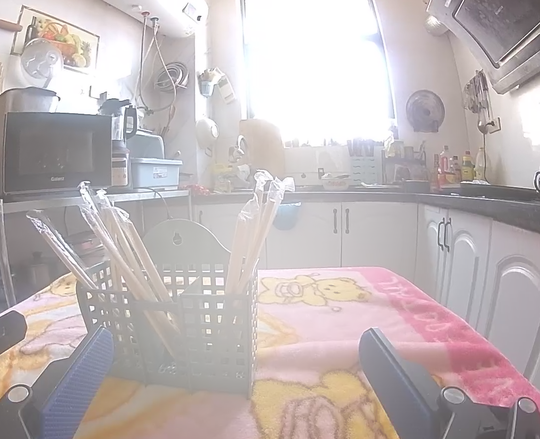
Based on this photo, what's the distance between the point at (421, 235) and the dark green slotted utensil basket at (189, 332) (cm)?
142.0 centimetres

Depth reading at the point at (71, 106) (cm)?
121.6 centimetres

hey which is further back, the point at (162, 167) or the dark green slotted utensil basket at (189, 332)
the point at (162, 167)

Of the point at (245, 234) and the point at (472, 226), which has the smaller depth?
the point at (245, 234)

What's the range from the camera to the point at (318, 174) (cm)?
207.7 centimetres

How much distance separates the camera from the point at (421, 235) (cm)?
139.9 centimetres

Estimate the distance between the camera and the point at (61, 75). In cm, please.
112.2 centimetres

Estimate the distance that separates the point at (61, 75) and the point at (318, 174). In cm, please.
169.0 centimetres

